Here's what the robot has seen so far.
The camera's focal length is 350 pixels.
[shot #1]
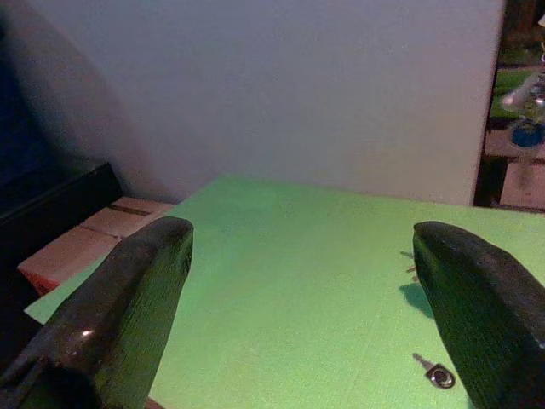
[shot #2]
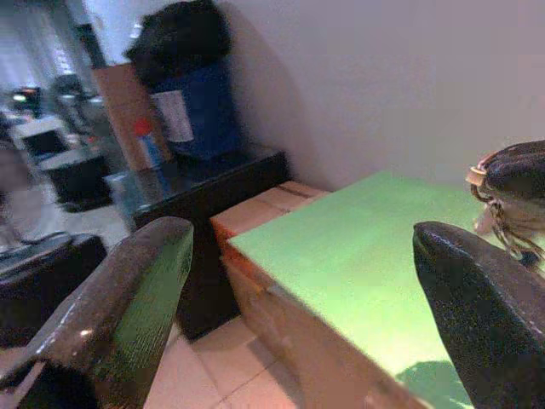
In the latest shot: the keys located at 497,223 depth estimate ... 22.8 centimeters
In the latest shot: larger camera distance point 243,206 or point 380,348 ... point 243,206
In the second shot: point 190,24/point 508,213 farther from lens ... point 190,24
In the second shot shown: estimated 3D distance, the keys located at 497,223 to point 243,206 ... 81.3 centimeters
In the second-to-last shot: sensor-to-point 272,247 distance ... 52.4 centimeters
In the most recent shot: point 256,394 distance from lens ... 90.1 centimeters
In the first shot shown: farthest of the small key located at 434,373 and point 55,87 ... point 55,87
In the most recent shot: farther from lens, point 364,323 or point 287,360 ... point 287,360
